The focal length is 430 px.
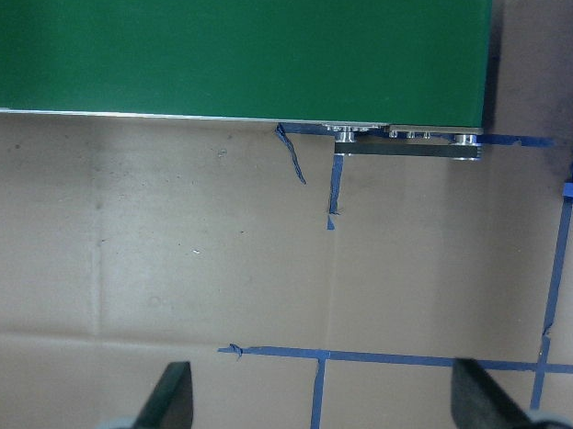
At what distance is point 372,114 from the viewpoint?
14.12 inches

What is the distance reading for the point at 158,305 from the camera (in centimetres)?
46.3

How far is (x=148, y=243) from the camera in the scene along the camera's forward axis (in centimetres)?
45.4

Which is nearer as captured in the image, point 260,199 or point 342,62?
point 342,62

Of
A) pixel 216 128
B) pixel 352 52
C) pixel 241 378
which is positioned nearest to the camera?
pixel 352 52

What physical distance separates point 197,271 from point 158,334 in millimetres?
85

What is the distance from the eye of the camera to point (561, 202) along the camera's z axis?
1.435ft

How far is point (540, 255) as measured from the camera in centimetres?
44.6

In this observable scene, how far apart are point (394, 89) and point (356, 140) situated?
0.055 metres

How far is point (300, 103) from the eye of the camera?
0.359 m

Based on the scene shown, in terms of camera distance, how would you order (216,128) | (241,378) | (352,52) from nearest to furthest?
(352,52), (216,128), (241,378)

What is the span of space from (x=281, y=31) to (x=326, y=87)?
0.059 metres

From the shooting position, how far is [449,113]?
357 mm

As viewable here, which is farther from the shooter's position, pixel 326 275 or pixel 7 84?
pixel 326 275

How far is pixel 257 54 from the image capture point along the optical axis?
0.355 meters

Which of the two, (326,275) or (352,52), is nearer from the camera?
(352,52)

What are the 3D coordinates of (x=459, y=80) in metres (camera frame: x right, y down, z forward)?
(0.143, -0.111, 0.354)

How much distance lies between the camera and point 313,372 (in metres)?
0.471

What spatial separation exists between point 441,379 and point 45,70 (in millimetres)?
493

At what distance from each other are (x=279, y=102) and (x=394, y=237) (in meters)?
0.189

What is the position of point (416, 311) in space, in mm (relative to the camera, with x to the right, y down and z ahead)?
(139, 105, 458)

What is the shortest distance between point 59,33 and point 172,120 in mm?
121

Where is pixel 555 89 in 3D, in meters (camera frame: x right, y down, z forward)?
(0.266, -0.124, 0.421)
